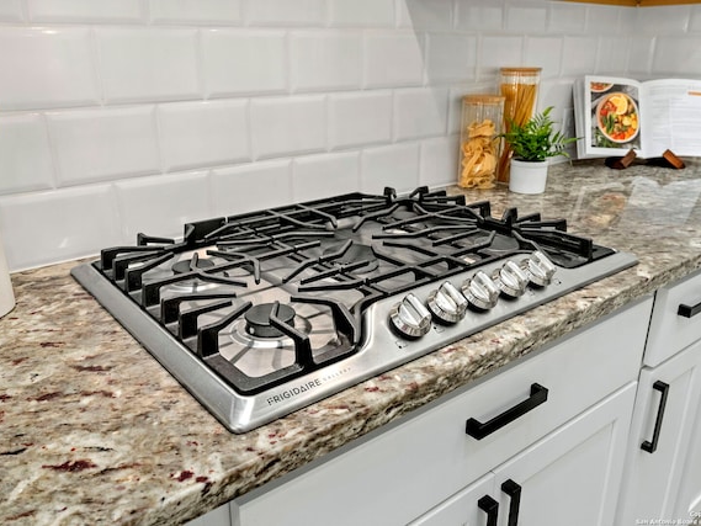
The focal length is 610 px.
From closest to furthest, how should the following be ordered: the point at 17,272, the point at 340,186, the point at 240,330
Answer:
1. the point at 240,330
2. the point at 17,272
3. the point at 340,186

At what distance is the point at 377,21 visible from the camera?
1.35 metres

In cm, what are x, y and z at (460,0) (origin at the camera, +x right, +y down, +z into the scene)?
(27, -64, 148)

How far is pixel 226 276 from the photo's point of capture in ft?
3.04

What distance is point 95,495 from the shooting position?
1.68 feet

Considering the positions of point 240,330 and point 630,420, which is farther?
point 630,420

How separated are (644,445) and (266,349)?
0.87 meters

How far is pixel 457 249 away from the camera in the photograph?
1.05 m

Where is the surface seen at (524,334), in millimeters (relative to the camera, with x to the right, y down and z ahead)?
(231, 95, 808)

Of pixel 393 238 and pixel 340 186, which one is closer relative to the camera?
pixel 393 238

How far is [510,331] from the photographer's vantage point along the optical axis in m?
0.81

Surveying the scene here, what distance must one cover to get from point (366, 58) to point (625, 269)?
0.71 meters

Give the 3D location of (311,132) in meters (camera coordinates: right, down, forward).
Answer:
(-0.09, -0.28, 1.32)

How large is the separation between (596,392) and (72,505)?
2.74ft

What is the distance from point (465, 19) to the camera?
4.96 ft

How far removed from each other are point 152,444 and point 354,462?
22 centimetres

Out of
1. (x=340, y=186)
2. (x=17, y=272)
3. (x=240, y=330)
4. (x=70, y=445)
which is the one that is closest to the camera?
(x=70, y=445)

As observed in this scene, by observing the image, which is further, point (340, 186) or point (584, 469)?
point (340, 186)

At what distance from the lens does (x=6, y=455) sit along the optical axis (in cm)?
56

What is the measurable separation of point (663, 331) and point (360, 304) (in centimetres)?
68

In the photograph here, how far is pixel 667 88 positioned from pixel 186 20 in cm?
156

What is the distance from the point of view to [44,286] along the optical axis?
0.97 m

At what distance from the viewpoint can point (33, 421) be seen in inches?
24.0
